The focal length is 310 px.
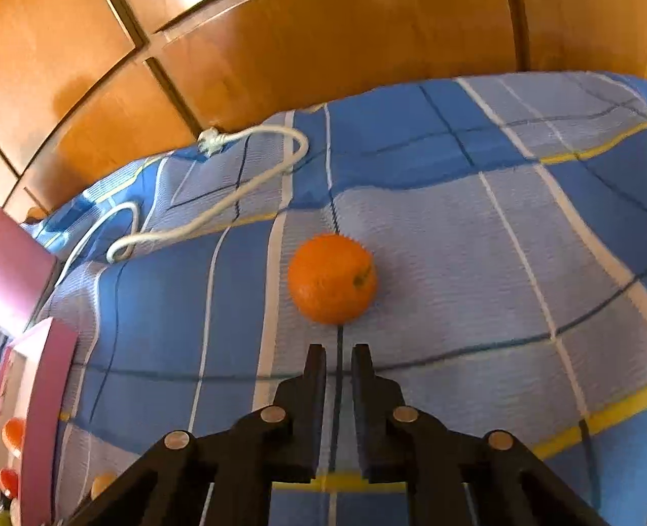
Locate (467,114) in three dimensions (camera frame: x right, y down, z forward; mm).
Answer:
(111, -116, 204)

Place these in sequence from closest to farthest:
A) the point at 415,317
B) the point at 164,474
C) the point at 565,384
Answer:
the point at 164,474 → the point at 565,384 → the point at 415,317

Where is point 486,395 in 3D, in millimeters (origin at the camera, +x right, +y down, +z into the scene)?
(60, 49, 97)

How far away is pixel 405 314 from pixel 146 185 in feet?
1.119

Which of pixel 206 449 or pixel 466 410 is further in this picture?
pixel 466 410

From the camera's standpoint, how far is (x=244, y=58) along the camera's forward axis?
268 millimetres

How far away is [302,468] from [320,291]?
70 millimetres

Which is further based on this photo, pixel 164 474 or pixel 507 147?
pixel 507 147

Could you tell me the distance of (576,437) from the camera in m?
0.071

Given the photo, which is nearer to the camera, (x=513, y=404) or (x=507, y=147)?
(x=513, y=404)

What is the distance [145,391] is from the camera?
0.155 metres

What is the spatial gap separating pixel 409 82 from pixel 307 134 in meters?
0.116

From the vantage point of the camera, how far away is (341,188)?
19.0 centimetres

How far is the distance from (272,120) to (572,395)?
1.023 ft

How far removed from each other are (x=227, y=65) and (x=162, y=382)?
0.302m

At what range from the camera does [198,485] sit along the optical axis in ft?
0.191

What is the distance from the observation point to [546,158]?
6.07 inches

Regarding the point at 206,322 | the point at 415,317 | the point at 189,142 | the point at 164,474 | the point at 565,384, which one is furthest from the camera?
the point at 189,142

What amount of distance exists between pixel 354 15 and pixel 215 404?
335 mm

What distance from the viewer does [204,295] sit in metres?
0.179

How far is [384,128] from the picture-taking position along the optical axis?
223 mm

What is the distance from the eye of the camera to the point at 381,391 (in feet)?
0.296

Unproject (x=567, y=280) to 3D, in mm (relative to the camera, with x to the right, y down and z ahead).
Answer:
(110, 7, 109)
